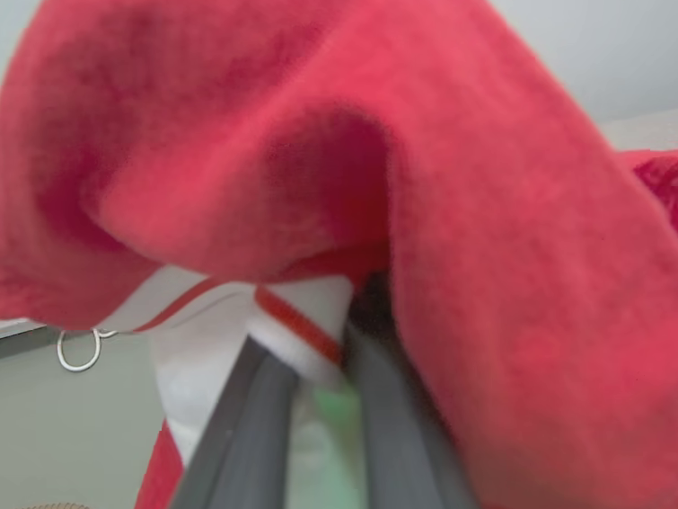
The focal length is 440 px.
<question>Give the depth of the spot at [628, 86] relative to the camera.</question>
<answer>86.1cm</answer>
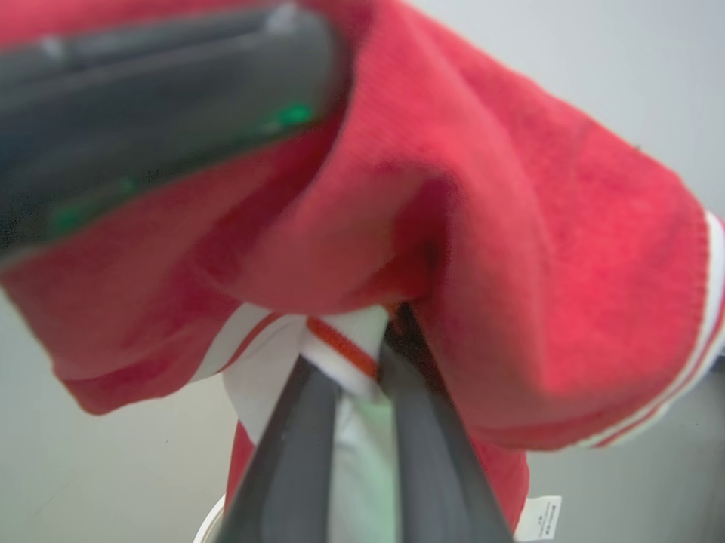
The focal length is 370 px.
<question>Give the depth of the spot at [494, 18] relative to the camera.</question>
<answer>47.8cm</answer>
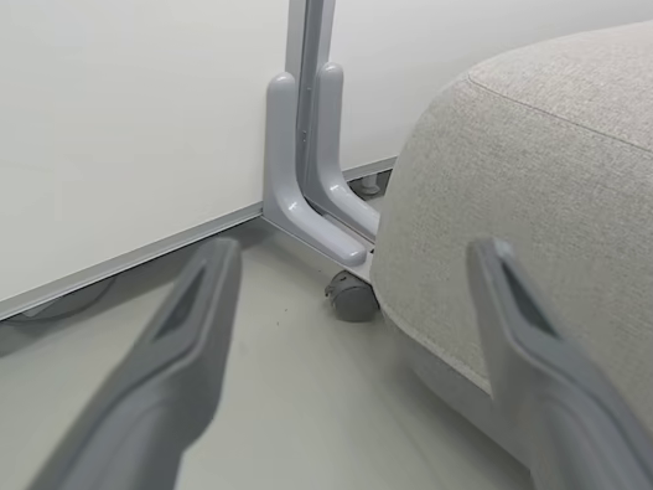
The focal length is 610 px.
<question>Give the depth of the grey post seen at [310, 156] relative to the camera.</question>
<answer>78.4cm</answer>
